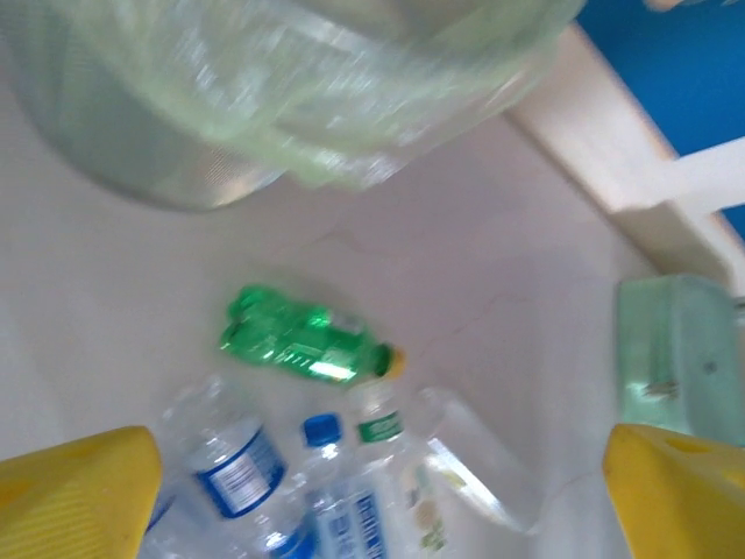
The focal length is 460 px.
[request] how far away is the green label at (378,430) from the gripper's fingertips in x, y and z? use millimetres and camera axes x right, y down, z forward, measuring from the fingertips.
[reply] (3, 96, 303)
